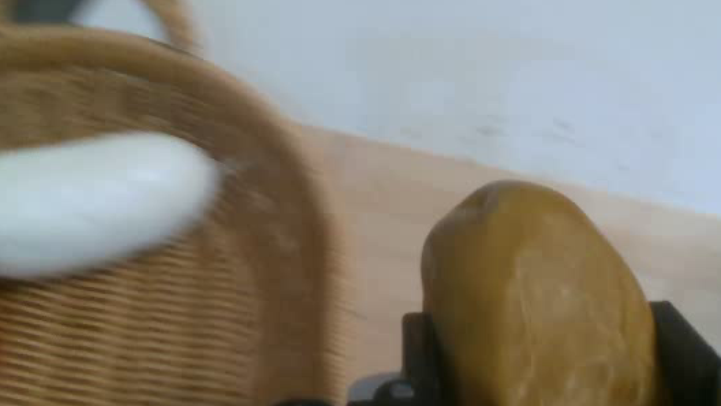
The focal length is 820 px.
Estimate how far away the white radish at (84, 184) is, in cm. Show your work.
True size ~ 6.1 cm
Opposite edges: (77, 140), (97, 267)
Apparent size = sqrt((97 - 77)**2 + (267 - 140)**2) = 129 px
Depth = focal length * true size / apparent size = 820 * 6.1 / 129 = 38.8 cm
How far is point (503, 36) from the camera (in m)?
0.523
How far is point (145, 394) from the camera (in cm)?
38.1
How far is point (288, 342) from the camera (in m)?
0.386
